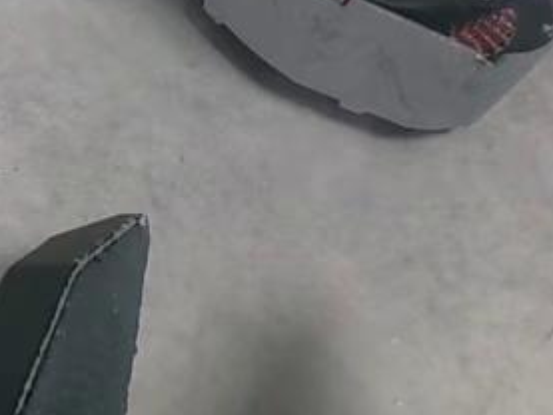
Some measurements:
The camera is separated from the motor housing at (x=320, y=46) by 13 cm.
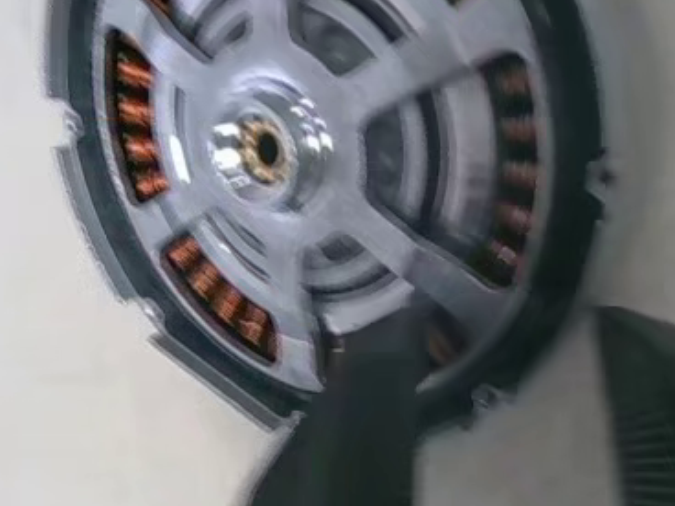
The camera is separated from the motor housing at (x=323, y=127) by 9 cm.
